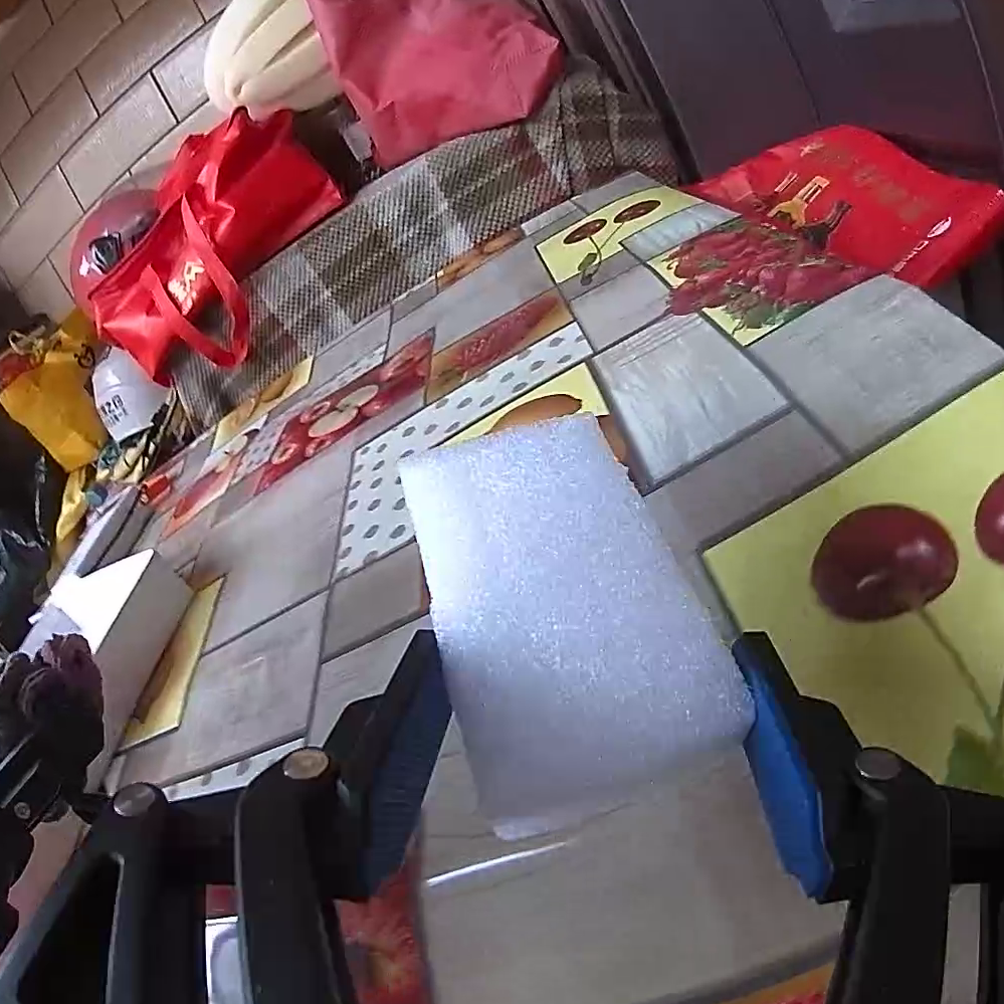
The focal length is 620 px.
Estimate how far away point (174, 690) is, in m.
0.27
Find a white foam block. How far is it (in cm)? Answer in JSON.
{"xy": [595, 680], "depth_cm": 10.3}
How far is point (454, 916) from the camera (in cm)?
12.4
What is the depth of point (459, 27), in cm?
54.0
